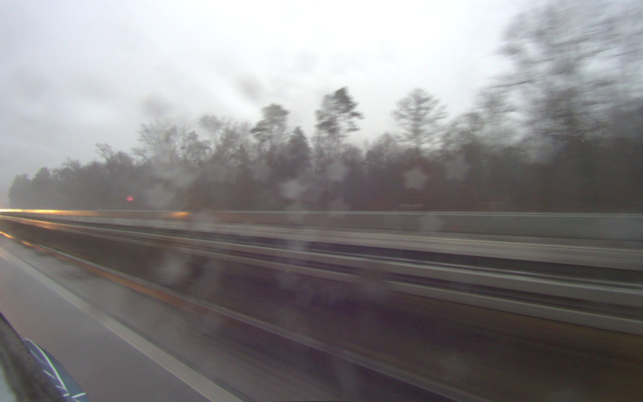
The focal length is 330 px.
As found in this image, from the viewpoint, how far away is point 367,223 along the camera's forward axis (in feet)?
13.0

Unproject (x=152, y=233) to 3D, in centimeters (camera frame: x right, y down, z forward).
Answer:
(-432, 86, 877)

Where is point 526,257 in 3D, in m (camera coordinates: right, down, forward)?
(2.13, 0.57, 3.38)

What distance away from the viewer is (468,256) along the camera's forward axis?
380 cm

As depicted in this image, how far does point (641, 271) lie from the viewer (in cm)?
287

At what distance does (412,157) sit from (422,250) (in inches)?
1124

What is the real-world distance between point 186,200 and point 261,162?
19876 mm

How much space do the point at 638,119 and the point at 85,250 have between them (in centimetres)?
4279

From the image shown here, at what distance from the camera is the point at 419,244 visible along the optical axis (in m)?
3.79

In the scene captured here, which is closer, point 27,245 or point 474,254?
point 474,254

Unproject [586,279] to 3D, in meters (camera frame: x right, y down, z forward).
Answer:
(2.29, 0.66, 2.84)

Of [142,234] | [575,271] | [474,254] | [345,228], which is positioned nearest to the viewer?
[575,271]

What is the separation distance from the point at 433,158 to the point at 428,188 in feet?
8.78

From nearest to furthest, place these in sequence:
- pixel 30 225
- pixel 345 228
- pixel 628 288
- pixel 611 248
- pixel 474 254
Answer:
pixel 628 288 → pixel 611 248 → pixel 474 254 → pixel 345 228 → pixel 30 225

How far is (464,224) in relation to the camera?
128 inches

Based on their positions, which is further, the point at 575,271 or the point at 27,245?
the point at 27,245

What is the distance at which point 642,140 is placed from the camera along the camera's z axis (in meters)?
30.4

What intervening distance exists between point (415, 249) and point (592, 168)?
33901 mm

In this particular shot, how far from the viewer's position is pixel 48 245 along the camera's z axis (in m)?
12.0

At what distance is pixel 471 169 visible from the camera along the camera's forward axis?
5242 centimetres

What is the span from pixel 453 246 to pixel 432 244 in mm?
232

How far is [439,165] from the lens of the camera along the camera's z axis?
98.5 feet

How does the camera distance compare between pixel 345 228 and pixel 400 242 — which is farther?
pixel 345 228
